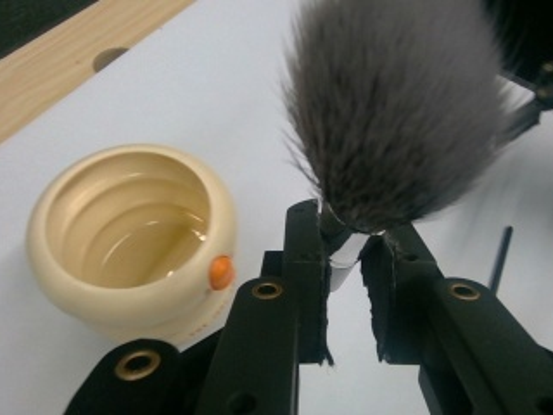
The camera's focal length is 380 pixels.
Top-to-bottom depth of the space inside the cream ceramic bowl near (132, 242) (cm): 9 centimeters
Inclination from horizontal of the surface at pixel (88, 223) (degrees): 90 degrees
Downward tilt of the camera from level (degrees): 61 degrees
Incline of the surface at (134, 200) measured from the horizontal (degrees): 84 degrees
